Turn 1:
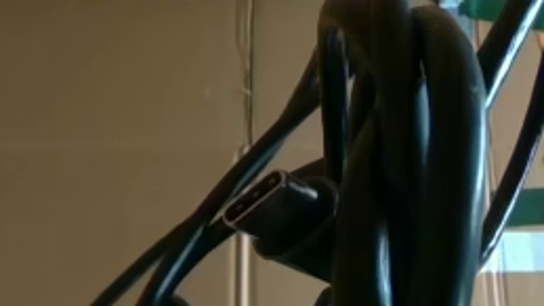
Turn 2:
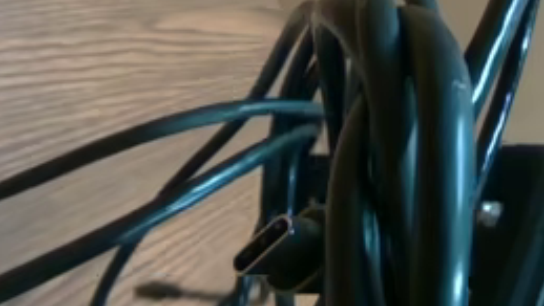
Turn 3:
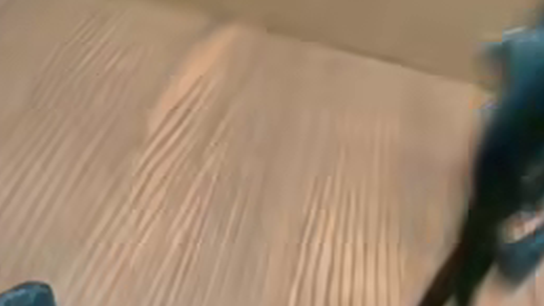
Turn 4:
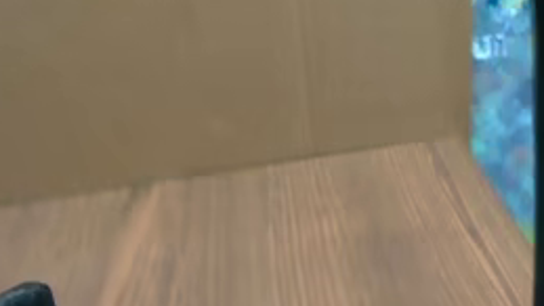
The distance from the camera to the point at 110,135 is 85 cm.
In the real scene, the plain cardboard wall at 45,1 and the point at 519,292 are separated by 57 cm, point to point.
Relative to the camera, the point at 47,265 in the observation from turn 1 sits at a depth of 81 cm.
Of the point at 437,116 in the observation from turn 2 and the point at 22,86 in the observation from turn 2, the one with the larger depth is the point at 22,86 in the observation from turn 2.
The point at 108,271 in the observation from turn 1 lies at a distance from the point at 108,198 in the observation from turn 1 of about 8 cm.
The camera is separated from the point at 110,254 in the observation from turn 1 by 82 cm.
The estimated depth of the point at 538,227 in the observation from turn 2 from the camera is 16 cm.
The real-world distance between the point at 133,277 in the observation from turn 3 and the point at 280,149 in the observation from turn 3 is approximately 20 cm.
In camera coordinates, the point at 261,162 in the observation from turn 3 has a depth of 67 cm.
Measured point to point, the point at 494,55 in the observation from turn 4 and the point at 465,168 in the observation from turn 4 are 16 cm apart.
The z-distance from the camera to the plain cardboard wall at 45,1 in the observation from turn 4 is 77 cm.
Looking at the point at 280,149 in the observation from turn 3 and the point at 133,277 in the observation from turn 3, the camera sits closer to the point at 133,277 in the observation from turn 3.
